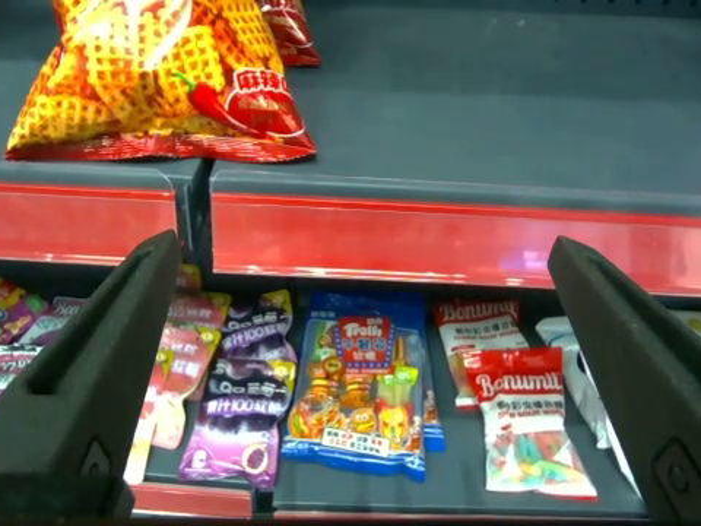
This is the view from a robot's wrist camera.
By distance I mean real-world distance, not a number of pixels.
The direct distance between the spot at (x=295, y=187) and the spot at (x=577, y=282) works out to five inches.
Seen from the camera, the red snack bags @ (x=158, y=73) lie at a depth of eight inches.
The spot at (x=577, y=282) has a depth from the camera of four inches.
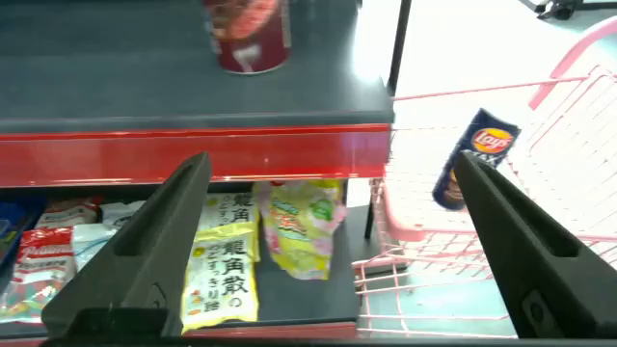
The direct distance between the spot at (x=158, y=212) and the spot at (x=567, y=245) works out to four inches.
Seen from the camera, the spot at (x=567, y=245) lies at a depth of three inches.
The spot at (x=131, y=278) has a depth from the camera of three inches.
